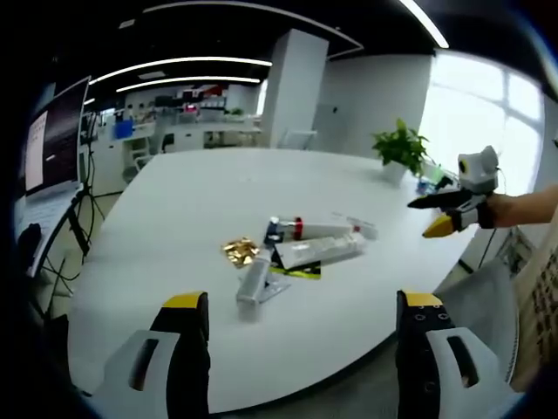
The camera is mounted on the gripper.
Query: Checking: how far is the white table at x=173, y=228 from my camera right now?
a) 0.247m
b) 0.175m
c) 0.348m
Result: c
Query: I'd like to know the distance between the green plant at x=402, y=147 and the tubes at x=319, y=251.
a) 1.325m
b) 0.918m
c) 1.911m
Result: b
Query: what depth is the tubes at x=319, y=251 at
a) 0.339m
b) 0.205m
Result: a
